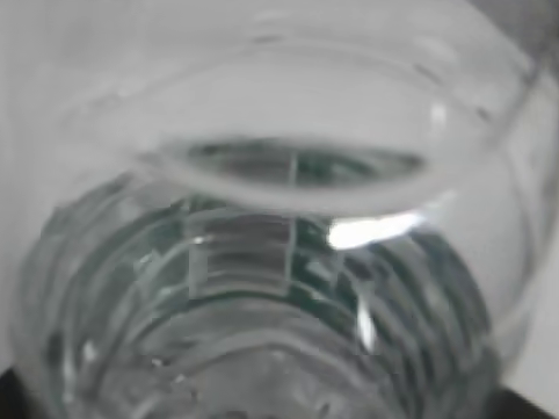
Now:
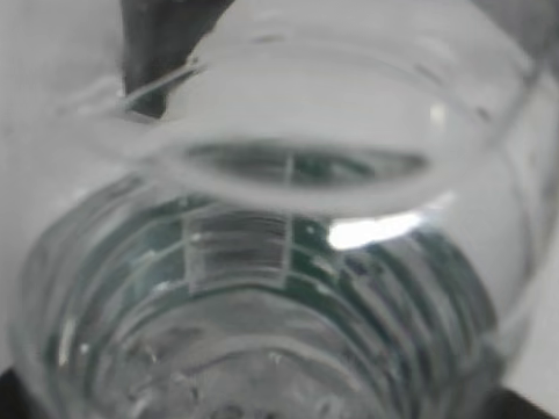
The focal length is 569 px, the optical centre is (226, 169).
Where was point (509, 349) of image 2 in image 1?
[509, 350]
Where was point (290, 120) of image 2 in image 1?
[288, 119]
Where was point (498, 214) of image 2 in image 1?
[497, 213]
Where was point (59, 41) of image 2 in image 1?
[57, 40]
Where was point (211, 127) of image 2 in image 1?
[209, 126]
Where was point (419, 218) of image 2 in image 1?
[418, 218]
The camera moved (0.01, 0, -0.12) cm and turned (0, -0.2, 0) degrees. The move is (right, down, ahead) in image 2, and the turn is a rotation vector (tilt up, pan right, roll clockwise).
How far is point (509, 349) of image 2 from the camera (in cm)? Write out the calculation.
Match in image 1: (509, 350)
Lens distortion: small
Without the rotation = (509, 350) rotated by (0, 0.2, 0) degrees = (511, 350)
Disparity in x = 511 - 509 = 2 px, too small to triangulate
Depth ≈ 18.9 cm
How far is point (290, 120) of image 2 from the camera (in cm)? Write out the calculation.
Match in image 1: (288, 119)
Lens distortion: small
Without the rotation = (288, 119) rotated by (0, 0.2, 0) degrees = (290, 119)
Disparity in y = 119 - 120 = -1 px, too small to triangulate
Depth ≈ 31.0 cm
